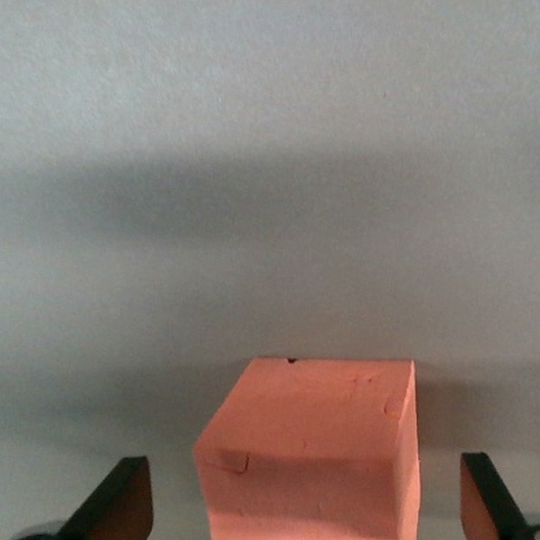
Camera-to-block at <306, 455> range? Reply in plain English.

It's roughly 141 millimeters from the lens.

